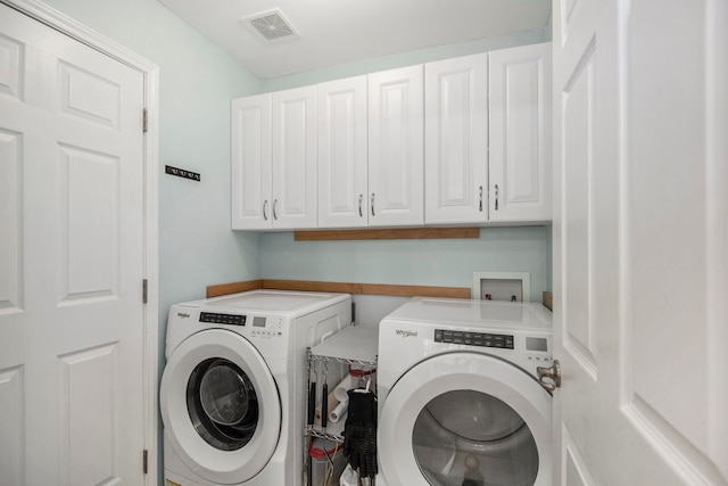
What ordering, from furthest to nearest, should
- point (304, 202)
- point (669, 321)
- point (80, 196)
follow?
1. point (304, 202)
2. point (80, 196)
3. point (669, 321)

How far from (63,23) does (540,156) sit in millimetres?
2085

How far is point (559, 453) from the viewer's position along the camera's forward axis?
0.87 m

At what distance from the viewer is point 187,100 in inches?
73.2

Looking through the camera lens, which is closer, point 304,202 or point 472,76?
point 472,76

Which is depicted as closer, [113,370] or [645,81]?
[645,81]

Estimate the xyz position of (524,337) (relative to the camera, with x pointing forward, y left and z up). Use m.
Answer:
(1.17, -0.58, -0.34)

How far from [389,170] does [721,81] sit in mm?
1529

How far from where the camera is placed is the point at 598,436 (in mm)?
595

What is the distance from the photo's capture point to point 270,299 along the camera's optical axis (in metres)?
1.89

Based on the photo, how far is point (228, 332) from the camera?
1.49 m

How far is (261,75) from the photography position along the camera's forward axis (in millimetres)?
2434

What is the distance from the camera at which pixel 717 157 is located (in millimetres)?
317

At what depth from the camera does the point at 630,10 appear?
485mm

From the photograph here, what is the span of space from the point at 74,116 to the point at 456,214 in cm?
174

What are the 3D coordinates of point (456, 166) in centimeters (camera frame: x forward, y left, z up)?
(168, -48, 39)

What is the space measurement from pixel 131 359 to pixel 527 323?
1.78m

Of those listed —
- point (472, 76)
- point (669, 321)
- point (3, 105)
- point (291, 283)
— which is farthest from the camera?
point (291, 283)

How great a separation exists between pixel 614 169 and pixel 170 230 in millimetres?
1904

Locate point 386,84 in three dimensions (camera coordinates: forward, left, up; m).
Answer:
(1.80, -0.12, 0.87)

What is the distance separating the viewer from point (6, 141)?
1152 mm

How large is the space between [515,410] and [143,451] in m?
1.72

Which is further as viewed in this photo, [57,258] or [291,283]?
[291,283]
